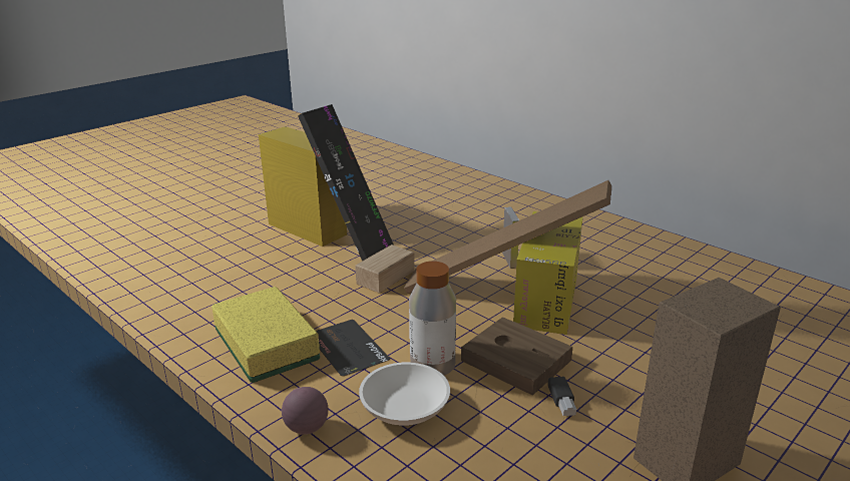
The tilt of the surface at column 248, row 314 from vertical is 90 degrees.
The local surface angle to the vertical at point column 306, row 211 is 0 degrees.
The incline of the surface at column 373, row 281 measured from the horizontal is 90 degrees.
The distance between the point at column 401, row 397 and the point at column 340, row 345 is 109 mm.
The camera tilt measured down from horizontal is 27 degrees.
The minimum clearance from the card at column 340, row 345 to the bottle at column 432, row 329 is 21 mm.
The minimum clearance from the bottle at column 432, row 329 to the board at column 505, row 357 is 6 mm.
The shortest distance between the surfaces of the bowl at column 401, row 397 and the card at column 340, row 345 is 35 mm.
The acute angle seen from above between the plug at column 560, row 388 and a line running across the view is 84 degrees.
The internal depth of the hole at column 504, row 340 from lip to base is 6 mm.
